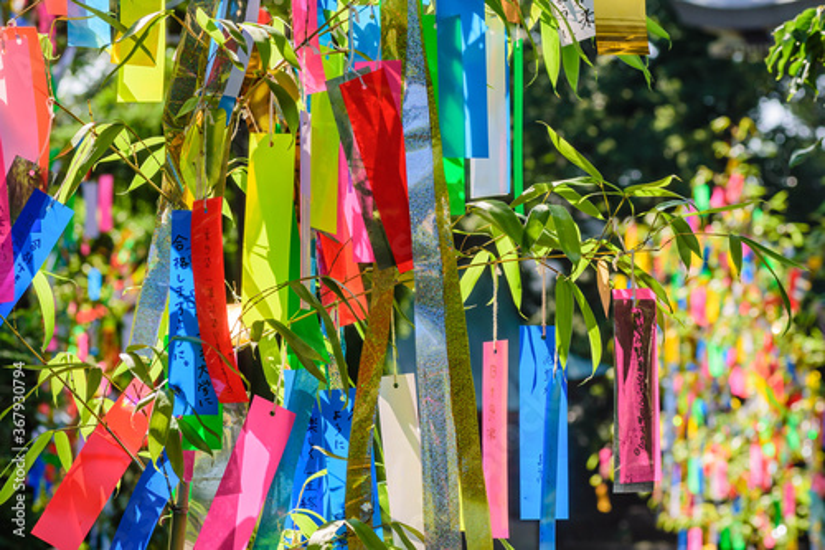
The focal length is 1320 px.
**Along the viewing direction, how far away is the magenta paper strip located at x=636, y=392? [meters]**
Around 1.678 meters.

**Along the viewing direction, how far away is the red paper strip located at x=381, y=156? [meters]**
Around 1.434 meters.

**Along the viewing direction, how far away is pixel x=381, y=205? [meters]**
Around 1.430 meters.

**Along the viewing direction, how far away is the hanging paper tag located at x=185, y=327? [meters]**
Around 1.541 meters.

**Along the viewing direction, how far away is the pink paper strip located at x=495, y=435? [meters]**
Around 1.765 meters.

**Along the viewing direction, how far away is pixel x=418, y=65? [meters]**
Around 1.447 meters.

